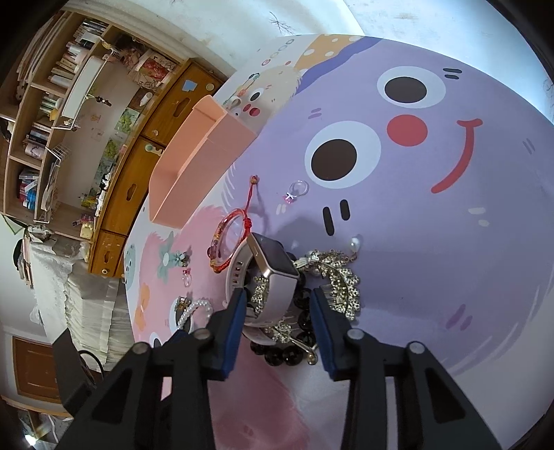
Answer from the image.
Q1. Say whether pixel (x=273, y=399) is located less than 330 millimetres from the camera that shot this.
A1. yes

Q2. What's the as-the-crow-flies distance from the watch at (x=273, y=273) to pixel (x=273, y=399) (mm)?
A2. 119 millimetres

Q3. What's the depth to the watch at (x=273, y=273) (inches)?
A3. 4.3 inches

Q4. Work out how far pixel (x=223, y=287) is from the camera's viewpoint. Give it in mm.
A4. 201 millimetres

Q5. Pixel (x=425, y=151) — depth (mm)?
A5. 114 millimetres

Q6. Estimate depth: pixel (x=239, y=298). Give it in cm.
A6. 10.3 centimetres

